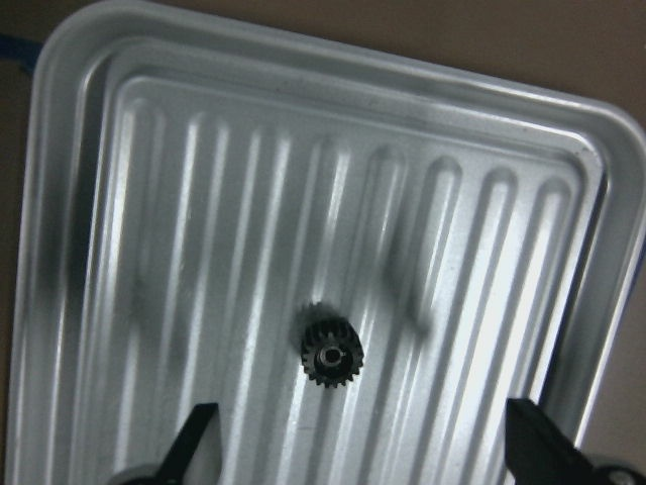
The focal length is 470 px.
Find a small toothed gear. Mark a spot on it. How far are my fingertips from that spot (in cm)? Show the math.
Where the fingertips would meet: pixel (359, 411), depth ≈ 16.0 cm
Small toothed gear: pixel (330, 346), depth ≈ 16.2 cm
Ahead = object depth − fingertip depth = 16.2 − 16.0 = 0.2 cm
Right of the fingertips ≈ -1.0 cm
Down from the fingertips ≈ -2.2 cm
Total distance = √(ahead² + right² + down²) = √(0.2² + (-1.0)² + (-2.2)²) = 2.4 cm
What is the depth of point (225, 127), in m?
0.155
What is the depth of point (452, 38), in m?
0.156
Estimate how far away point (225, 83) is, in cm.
15.2
